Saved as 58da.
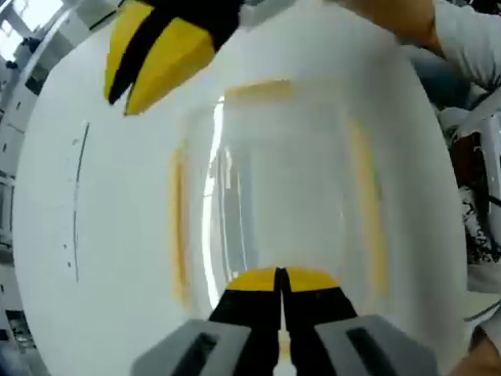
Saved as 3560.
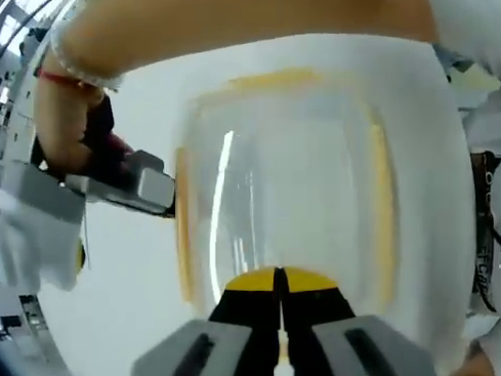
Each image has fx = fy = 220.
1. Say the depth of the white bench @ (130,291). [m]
0.263
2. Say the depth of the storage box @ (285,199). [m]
0.208
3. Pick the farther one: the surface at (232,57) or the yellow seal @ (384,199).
surface at (232,57)
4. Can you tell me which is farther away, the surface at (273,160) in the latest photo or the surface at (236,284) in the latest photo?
surface at (273,160) in the latest photo
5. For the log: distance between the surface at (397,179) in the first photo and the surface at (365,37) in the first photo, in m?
0.224
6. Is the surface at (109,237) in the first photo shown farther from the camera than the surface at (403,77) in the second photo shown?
yep
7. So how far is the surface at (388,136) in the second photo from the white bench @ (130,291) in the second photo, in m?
0.391
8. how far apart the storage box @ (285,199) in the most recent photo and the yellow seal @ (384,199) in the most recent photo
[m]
0.098
